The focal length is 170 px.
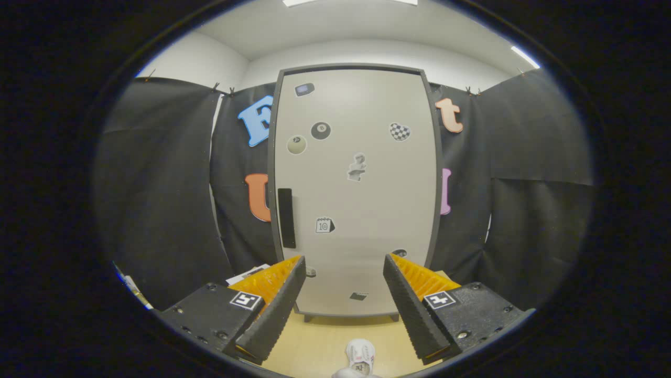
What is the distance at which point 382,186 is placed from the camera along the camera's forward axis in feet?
1.18

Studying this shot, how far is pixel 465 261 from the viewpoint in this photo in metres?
0.84

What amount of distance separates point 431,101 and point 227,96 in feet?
4.33

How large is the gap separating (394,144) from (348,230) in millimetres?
245

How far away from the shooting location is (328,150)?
1.171 ft

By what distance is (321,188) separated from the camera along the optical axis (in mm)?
368

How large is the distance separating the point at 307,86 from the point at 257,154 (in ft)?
2.40

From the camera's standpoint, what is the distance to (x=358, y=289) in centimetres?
40.6

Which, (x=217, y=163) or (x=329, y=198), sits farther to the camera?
(x=217, y=163)

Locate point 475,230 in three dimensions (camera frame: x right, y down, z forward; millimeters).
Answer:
(929, 311, 844)

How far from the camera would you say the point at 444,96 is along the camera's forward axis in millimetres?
784

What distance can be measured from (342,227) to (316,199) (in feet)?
0.30

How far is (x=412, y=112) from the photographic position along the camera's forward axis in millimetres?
332

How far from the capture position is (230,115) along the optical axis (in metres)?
0.88

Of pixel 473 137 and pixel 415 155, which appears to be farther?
pixel 473 137

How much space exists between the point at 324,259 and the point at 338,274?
6.7cm

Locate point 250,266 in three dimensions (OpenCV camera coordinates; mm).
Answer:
(-664, 639, 1002)

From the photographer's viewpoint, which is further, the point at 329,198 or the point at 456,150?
the point at 456,150

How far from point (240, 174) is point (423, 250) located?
42.49 inches

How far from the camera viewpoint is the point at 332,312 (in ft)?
1.44

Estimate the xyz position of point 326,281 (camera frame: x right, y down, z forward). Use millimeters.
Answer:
(-38, 288, 406)
